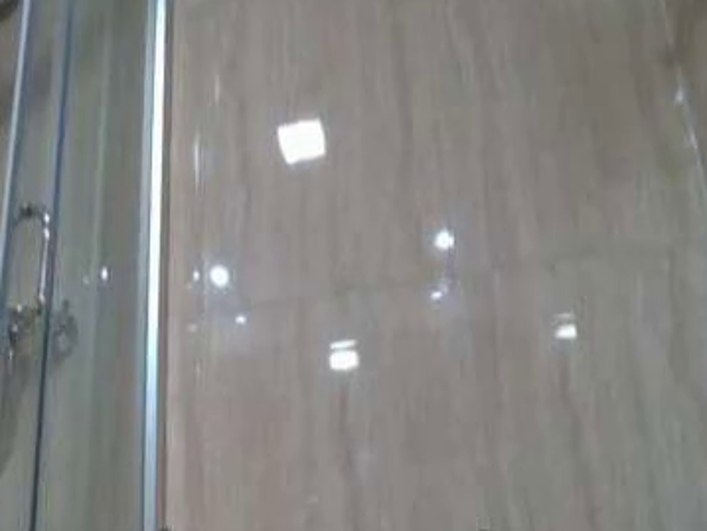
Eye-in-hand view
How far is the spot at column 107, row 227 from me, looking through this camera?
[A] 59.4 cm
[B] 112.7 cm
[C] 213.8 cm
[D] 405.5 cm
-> B
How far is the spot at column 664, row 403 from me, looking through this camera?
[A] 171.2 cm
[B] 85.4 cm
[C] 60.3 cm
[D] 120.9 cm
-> D
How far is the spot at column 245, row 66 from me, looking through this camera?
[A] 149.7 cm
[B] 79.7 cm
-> A
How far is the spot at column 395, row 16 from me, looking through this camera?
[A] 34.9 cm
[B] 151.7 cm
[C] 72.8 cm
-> B
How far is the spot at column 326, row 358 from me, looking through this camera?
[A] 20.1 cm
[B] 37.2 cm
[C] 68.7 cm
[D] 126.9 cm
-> D
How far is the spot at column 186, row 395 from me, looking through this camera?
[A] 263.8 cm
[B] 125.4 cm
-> B
